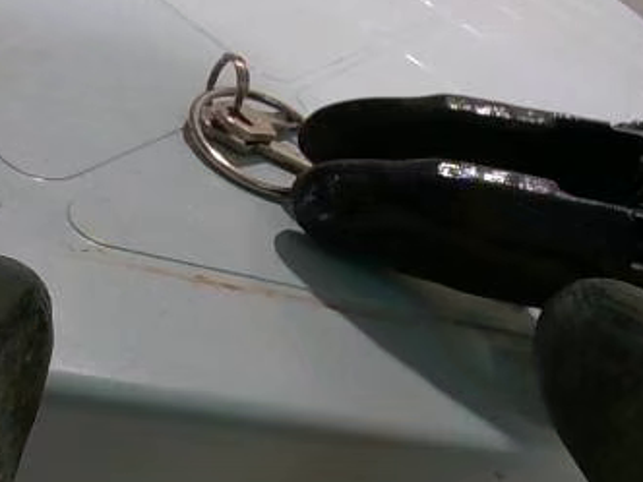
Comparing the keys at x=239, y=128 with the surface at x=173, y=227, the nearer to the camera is the surface at x=173, y=227.
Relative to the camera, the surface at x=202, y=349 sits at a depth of 5.0 inches.
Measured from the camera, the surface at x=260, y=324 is 5.4 inches away.
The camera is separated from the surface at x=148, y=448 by 4.6 inches.
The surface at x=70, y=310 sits 4.7 inches from the camera.
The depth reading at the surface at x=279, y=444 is 4.9 inches.
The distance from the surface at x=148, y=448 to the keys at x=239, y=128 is 3.9 inches.
